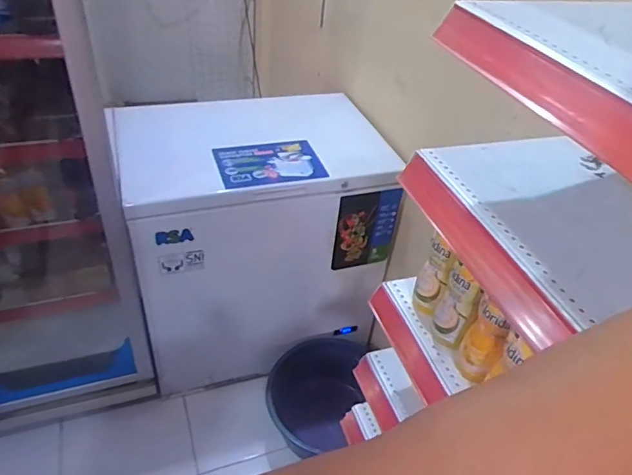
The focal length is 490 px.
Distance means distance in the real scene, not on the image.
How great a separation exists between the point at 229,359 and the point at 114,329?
411 mm

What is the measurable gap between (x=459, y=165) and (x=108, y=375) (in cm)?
139.7

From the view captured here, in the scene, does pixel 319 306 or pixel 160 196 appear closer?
pixel 160 196

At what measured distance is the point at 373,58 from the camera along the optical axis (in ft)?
5.156

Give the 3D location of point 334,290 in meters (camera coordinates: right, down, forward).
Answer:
(0.065, 0.188, 1.750)

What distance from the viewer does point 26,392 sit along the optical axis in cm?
148.9

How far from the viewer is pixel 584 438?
0.552ft

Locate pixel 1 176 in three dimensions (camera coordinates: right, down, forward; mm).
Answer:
(-766, -148, 1204)

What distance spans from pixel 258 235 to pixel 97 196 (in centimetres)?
45.7

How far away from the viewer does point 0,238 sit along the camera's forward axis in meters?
1.321

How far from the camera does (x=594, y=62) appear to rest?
16.03 inches

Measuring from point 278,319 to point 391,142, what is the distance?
2.372ft

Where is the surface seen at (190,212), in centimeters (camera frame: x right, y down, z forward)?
(-33.1, -6.5, 130.3)

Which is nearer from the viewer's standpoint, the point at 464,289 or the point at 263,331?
the point at 464,289

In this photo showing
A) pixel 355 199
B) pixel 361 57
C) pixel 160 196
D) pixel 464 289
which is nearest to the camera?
pixel 464 289

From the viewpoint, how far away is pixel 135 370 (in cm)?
163.5

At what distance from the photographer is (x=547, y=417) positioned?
173 millimetres

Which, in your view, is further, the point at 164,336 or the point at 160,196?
the point at 164,336

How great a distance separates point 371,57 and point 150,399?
1.382m

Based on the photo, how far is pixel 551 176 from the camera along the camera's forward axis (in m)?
0.604

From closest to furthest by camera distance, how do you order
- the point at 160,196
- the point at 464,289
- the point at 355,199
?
the point at 464,289, the point at 160,196, the point at 355,199

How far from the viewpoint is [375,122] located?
1654mm

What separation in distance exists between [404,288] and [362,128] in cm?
112.6
